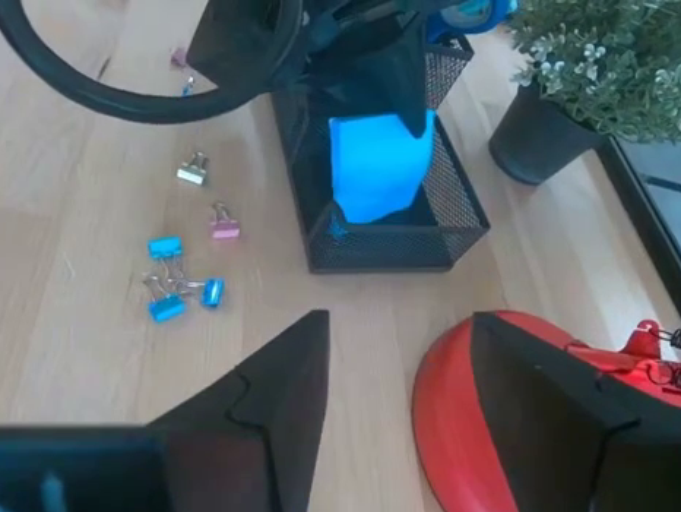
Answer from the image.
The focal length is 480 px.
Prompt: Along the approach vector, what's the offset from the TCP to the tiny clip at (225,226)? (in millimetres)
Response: Still 177 mm.

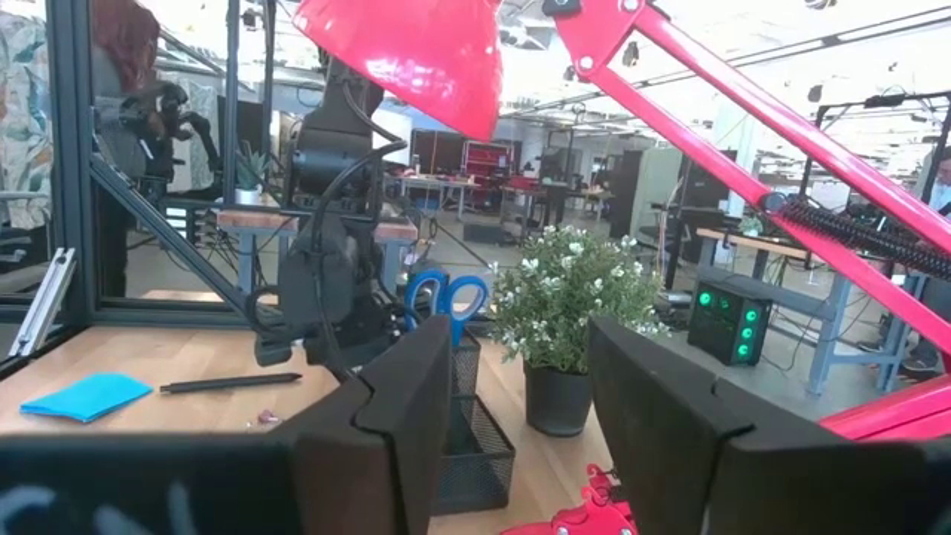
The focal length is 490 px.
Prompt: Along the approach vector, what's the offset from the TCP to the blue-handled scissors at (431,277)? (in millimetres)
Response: Still 303 mm.

